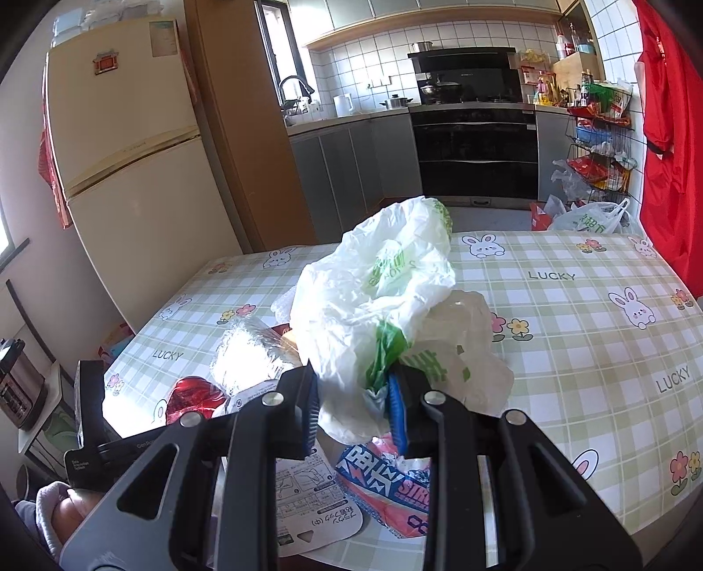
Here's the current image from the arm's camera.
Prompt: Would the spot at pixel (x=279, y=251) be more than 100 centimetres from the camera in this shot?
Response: no

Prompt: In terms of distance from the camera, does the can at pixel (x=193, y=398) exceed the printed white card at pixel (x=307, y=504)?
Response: yes

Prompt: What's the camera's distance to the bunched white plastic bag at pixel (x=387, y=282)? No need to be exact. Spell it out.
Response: twelve centimetres

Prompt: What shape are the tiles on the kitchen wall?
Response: Square

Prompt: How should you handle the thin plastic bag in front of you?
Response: Pinch a bunched part of it gently and lift slowly so that it doesn't tear or snag.

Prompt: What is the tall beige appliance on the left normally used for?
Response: Keeping food cold

